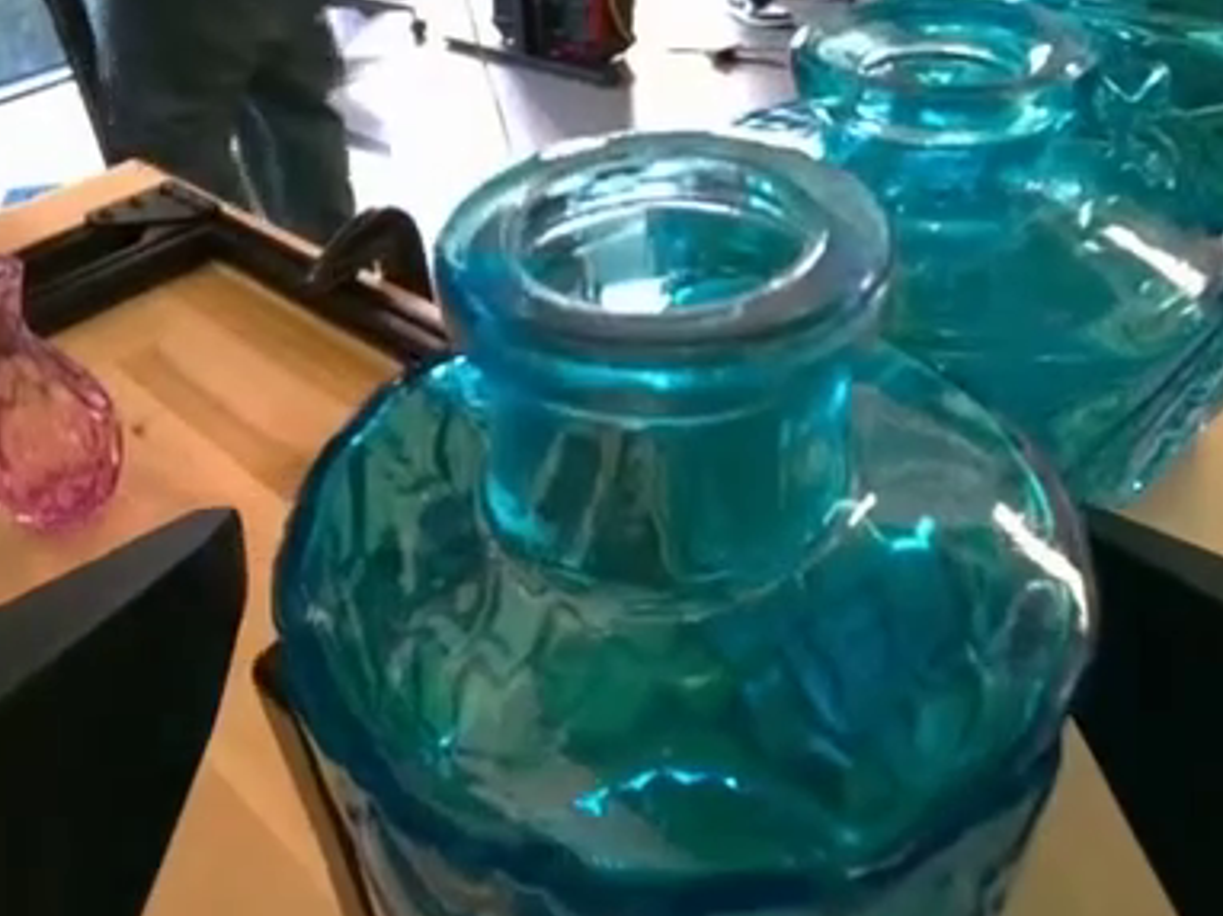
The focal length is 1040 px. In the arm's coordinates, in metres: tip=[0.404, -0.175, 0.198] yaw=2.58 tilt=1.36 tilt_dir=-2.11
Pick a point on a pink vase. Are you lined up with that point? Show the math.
Pink vase: pixel (30, 401)
Where the gripper would land if lowered straight down: (640, 543)
Gap right in the image ~ -0.225 m
Gap up in the image ~ 0.250 m
Image right, in the arm's axes = (cos(yaw), sin(yaw)) = (cos(2.58), sin(2.58)) = (-0.846, 0.533)
Image up, in the arm's axes = (-sin(yaw), cos(yaw)) = (-0.533, -0.846)
Move = gap right * image right + gap up * image up = -0.225 * (-0.846, 0.533) + 0.250 * (-0.533, -0.846) = (0.057, -0.331) m
New position = tip + move = (0.404, -0.175) + (0.057, -0.331) = (0.461, -0.506) m
Distance to move = sqrt(0.057**2 + (-0.331)**2) = 0.336 m
Lined up (within 0.02 m)? 0.336 >= 0.02, so no
